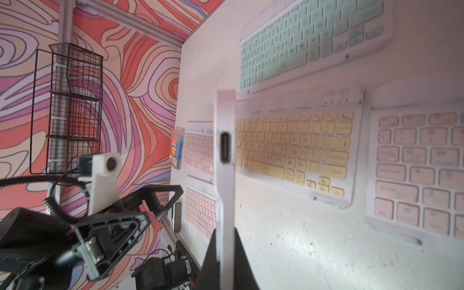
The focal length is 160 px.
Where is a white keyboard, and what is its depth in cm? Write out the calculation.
Pixel: (297, 139)
Edges: (290, 191), (301, 91)
Size in pixels = √((301 − 290)² + (191 − 91)²) = 101 px
Physical size ≈ 15.0 cm
Depth = focal length × physical size / size in pixels = 160 × 15.0 / 101 = 23.8 cm
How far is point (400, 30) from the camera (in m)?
0.175
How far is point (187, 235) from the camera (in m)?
0.535
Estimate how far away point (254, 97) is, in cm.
33.9
